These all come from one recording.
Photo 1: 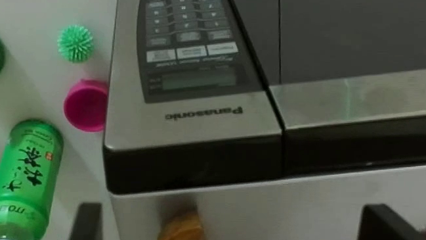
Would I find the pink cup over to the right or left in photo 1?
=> left
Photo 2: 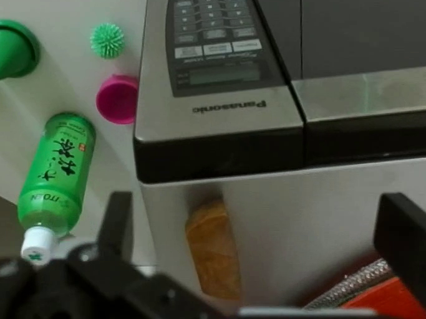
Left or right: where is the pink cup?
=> left
